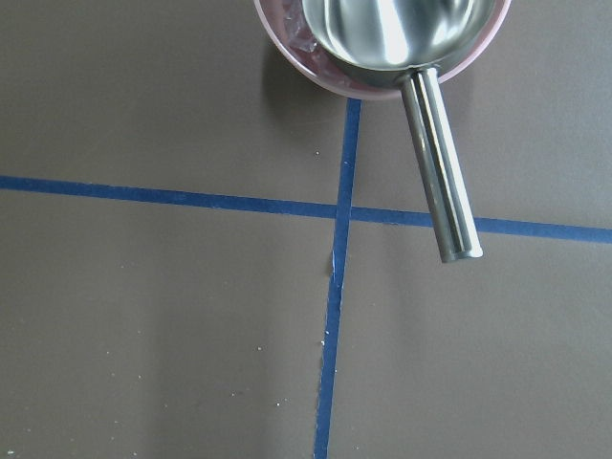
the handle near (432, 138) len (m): 0.09
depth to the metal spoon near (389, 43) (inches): 9
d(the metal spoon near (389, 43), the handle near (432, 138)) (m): 0.06
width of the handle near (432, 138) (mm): 18
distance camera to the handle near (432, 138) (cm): 21
